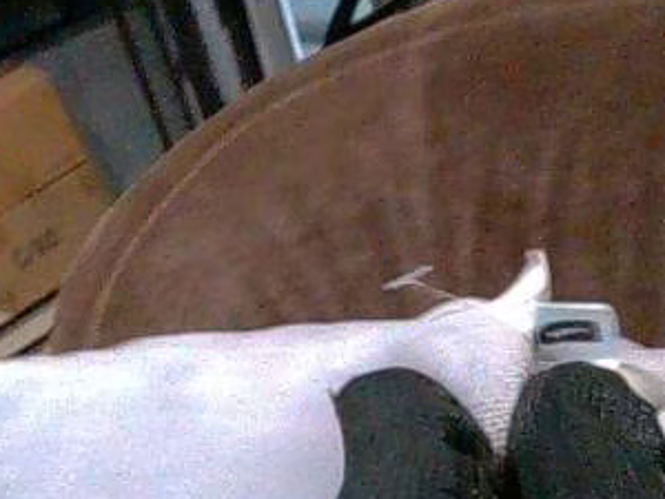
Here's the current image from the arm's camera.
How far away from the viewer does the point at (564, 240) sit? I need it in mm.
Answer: 542 millimeters.
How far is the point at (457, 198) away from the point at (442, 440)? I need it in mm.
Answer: 518 millimeters.
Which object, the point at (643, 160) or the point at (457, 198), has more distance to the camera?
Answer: The point at (457, 198).
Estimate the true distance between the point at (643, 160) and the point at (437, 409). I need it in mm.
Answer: 460 millimeters.
